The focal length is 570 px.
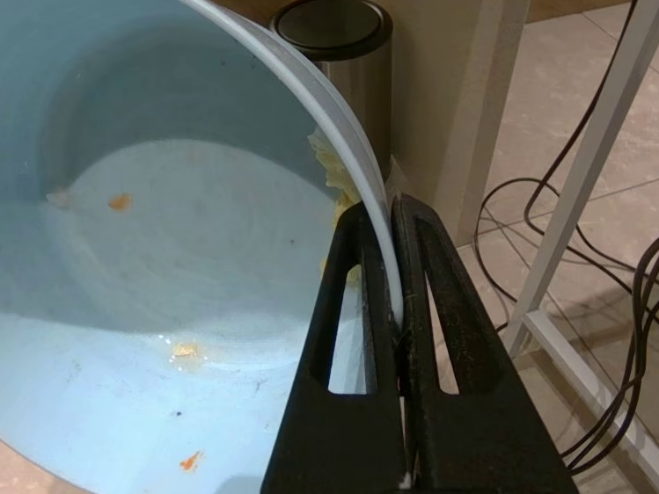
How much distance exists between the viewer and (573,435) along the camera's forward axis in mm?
774

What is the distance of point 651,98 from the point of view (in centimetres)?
125.1

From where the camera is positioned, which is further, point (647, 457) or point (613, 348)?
point (613, 348)

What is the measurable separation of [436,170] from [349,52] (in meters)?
0.249

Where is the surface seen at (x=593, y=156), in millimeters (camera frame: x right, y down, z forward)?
(243, -84, 513)

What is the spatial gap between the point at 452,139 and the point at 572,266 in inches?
12.23

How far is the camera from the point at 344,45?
2.771ft

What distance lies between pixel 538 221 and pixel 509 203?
0.206ft

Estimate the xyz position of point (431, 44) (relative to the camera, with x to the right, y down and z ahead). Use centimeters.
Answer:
(15.4, -30.7, 84.7)

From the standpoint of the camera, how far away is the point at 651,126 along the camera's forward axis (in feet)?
3.904

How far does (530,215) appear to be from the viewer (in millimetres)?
1031

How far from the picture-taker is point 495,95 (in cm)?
75.8

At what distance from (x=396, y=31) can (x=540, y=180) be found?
0.405 meters

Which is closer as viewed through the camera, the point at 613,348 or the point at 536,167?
the point at 613,348

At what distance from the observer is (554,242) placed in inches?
23.64

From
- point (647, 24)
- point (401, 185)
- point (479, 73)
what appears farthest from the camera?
point (401, 185)

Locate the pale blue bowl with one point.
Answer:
(76, 226)

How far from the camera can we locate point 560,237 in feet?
1.943
